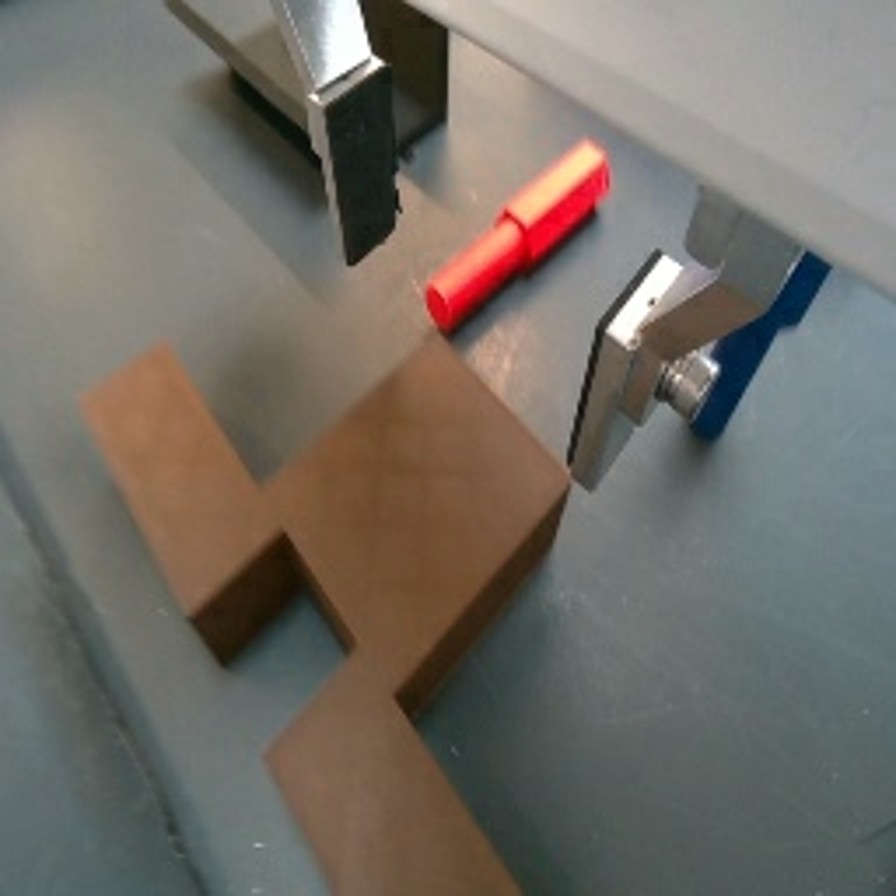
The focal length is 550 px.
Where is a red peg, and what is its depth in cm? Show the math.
Location: (516, 232)
Opposite edges: (436, 318), (605, 156)
Span in pixels = √((605 − 436)² + (318 − 156)²) = 234 px
Physical span ≈ 10.0 cm
Distance from the camera = focal length × physical span / span in pixels = 550 × 10.0 / 234 = 23.5 cm
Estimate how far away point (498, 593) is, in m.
0.162
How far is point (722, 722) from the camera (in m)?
0.161
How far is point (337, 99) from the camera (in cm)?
14.4
